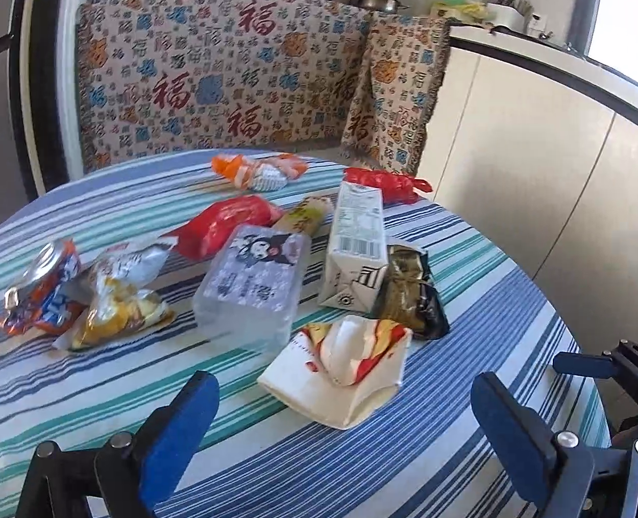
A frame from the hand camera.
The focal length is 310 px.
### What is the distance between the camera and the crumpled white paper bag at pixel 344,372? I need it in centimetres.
16.8 cm

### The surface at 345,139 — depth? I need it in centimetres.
108.4 cm

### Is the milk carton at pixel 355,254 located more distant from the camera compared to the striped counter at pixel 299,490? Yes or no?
yes

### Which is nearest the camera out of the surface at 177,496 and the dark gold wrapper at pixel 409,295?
the surface at 177,496

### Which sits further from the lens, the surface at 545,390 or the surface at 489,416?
the surface at 545,390

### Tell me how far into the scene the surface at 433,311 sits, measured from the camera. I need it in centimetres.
20.0 cm

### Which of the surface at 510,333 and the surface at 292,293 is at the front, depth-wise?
the surface at 292,293

